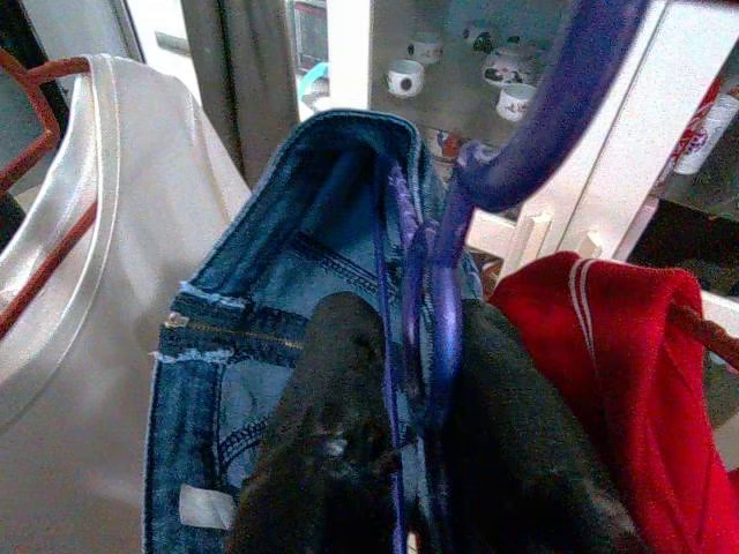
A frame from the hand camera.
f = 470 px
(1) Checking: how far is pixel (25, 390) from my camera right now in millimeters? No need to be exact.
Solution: Seen from the camera, pixel (25, 390) lies at a depth of 235 mm.
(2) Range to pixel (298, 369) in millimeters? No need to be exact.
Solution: Pixel (298, 369) is at a depth of 70 mm.
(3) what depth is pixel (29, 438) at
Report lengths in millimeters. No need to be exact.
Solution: Relative to the camera, pixel (29, 438) sits at a depth of 236 mm.
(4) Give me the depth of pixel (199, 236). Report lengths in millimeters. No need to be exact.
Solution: Pixel (199, 236) has a depth from the camera of 358 mm.
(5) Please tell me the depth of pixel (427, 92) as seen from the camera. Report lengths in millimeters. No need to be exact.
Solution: The estimated depth of pixel (427, 92) from the camera is 763 mm.
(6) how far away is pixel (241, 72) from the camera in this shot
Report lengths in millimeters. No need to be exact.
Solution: Pixel (241, 72) lies at roughly 931 mm from the camera.
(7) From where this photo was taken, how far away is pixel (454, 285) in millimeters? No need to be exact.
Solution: Pixel (454, 285) appears at a camera distance of 73 mm.
